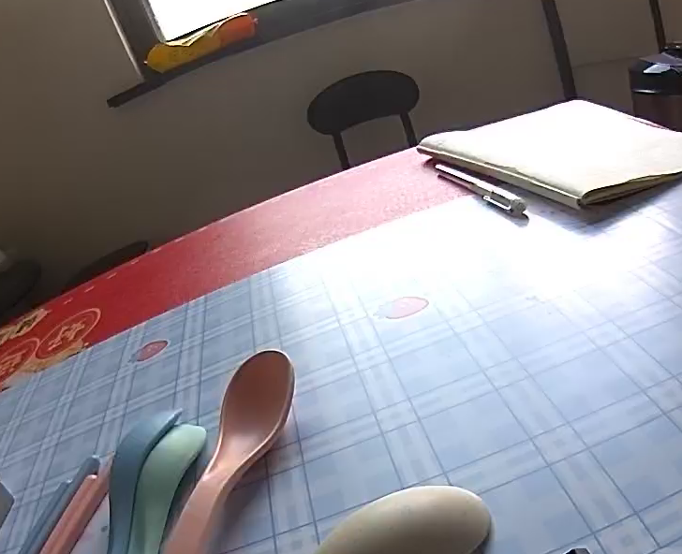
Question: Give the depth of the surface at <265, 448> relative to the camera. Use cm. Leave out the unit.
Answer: 23.1

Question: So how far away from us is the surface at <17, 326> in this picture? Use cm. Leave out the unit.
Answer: 59.0

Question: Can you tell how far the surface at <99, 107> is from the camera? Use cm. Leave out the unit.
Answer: 120.3

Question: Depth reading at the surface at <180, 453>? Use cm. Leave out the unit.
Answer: 23.8

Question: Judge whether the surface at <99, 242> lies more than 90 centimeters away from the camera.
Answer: Yes.

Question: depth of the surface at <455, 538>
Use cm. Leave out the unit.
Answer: 16.0

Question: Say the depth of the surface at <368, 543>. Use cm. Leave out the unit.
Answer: 16.1

